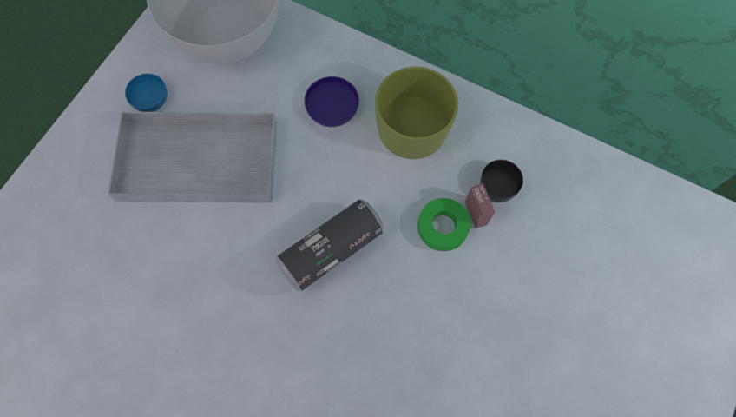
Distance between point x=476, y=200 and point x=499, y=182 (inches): 3.0
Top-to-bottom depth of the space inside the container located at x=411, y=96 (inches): 2.5
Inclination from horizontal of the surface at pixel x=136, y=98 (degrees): 0
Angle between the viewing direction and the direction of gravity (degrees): 20
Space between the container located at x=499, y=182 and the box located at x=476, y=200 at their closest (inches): 0.3
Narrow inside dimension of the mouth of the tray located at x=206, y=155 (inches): 4.6
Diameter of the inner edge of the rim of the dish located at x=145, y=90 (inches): 2.1
